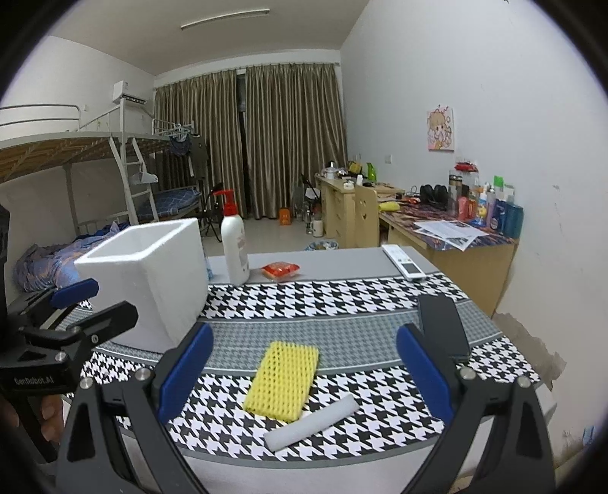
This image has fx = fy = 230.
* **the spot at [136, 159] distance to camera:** 2622 mm
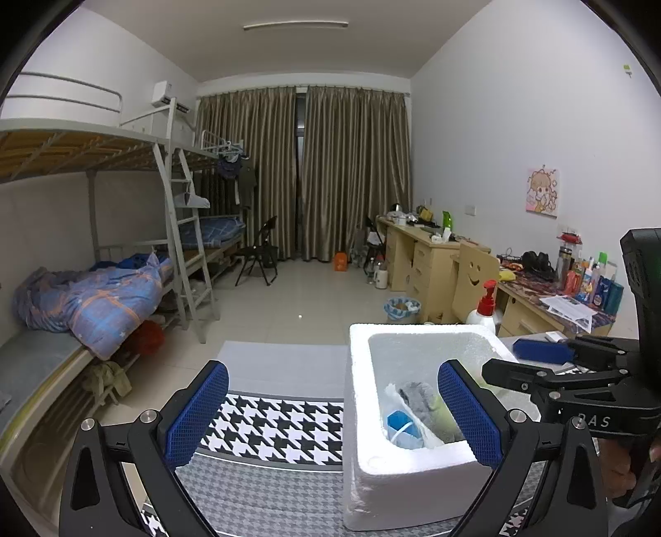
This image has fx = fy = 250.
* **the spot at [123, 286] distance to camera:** 1010 mm
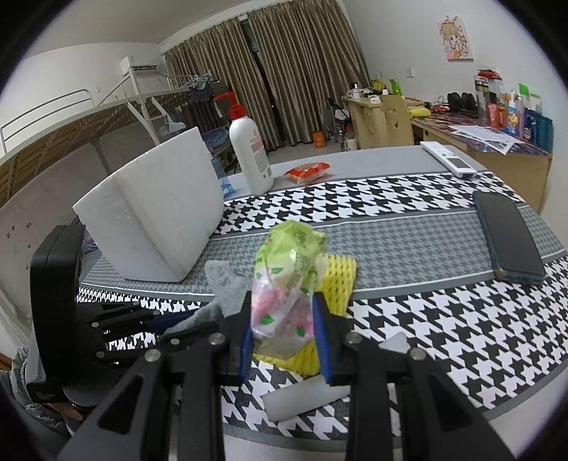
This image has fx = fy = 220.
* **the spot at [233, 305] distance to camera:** 172 mm
